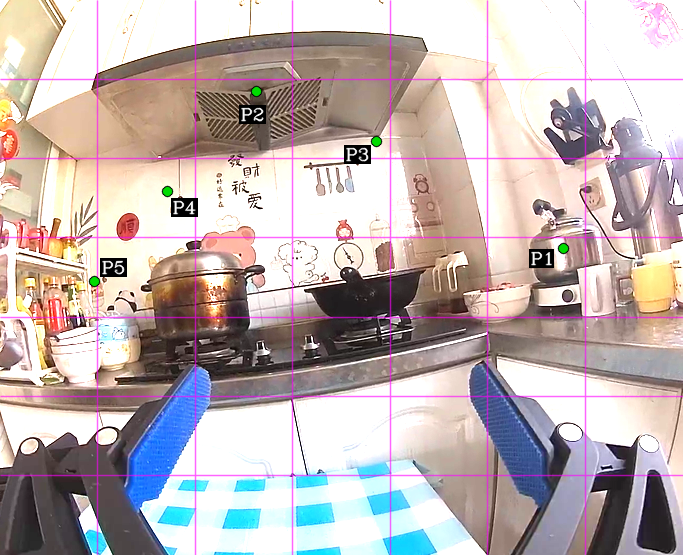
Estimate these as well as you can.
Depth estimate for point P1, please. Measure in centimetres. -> About 61.7 cm
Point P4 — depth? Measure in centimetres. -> About 103.0 cm
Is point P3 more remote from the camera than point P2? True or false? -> True
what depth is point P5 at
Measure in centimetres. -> About 95.2 cm
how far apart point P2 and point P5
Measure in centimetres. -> About 89.2 cm
